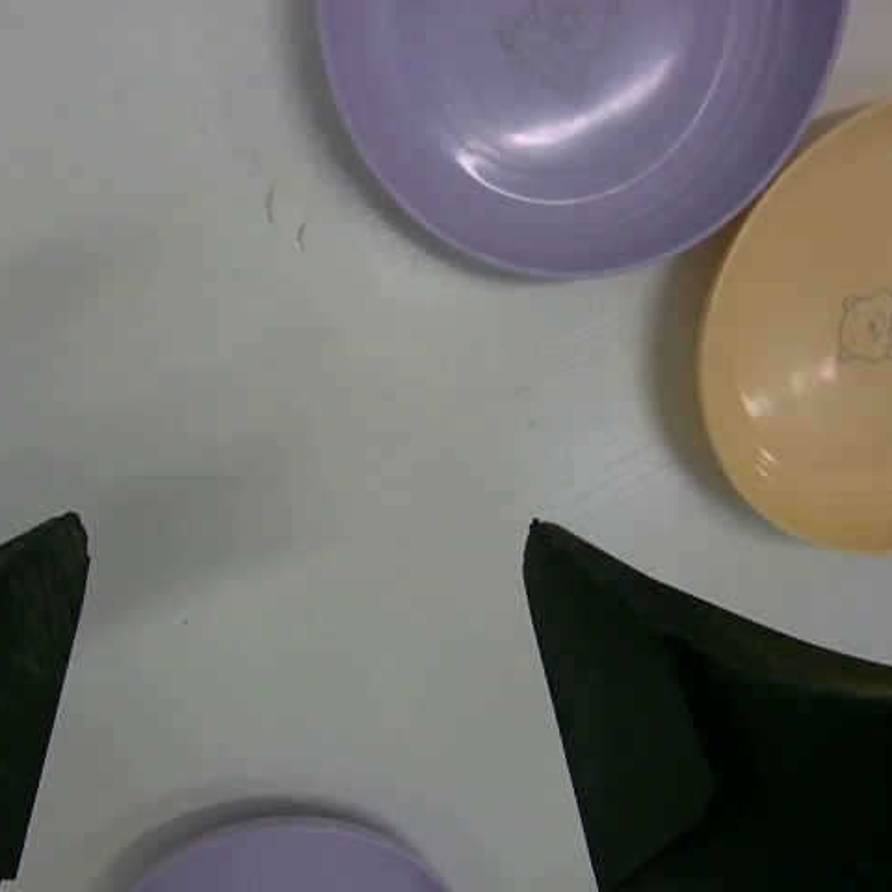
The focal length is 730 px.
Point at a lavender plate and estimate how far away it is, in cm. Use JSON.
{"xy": [578, 112], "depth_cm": 28.9}
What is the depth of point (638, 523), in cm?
34.3
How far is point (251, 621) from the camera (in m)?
0.34
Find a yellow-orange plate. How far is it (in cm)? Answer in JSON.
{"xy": [839, 372], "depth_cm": 32.7}
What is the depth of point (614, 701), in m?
0.10
